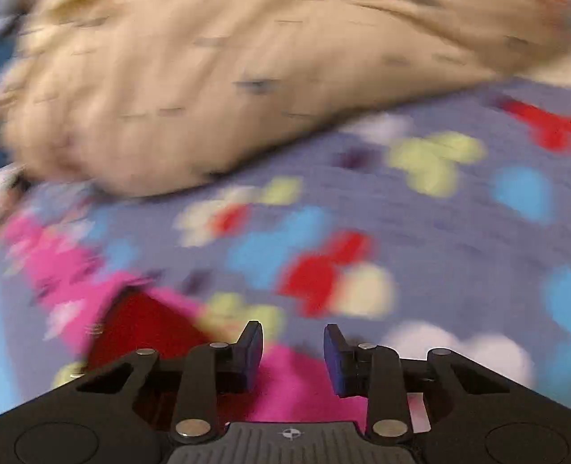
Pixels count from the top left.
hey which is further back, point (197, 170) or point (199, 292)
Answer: point (197, 170)
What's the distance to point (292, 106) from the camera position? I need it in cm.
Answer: 29.3cm
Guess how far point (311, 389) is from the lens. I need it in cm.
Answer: 16.2cm
